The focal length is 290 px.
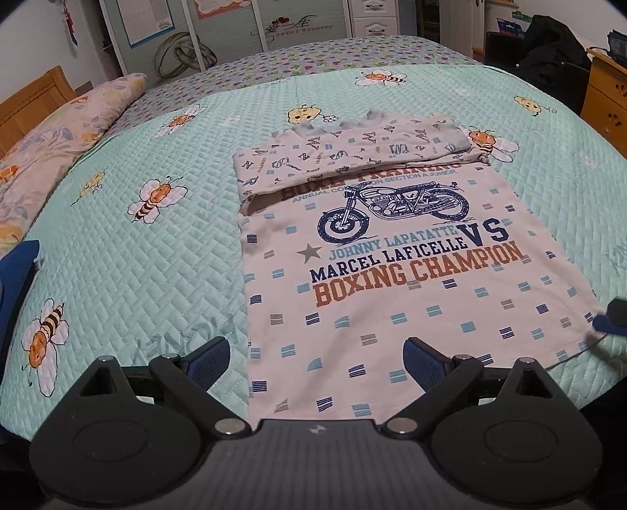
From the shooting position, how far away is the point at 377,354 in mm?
233

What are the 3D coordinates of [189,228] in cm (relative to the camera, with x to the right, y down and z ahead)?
(-17.7, -6.1, 38.1)

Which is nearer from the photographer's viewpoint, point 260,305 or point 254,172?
point 260,305

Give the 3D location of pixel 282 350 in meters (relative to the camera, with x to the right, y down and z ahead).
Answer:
(-0.029, 0.068, 0.249)

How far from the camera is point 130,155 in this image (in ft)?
2.061

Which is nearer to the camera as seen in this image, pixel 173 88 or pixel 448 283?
pixel 448 283

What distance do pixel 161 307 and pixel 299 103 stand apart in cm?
55.6

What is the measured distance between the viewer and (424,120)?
45.5 cm

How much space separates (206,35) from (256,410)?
8.641ft

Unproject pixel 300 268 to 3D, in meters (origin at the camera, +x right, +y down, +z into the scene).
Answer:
(-0.016, -0.004, 0.302)

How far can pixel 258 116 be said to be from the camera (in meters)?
0.601

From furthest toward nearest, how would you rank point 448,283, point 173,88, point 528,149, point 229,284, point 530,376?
point 173,88 > point 528,149 > point 229,284 > point 448,283 > point 530,376

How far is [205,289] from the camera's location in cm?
30.9

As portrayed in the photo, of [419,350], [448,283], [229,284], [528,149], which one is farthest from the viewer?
[528,149]

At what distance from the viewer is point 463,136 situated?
1.309 ft

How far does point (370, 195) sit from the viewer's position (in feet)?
1.169

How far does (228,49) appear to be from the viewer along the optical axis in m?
1.812

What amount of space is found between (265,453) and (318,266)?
253 mm

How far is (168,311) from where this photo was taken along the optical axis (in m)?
0.297

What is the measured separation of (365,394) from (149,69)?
9.224 feet

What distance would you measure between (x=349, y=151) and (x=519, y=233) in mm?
270

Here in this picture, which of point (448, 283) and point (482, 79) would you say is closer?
point (448, 283)

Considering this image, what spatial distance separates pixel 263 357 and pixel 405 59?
43.11 inches
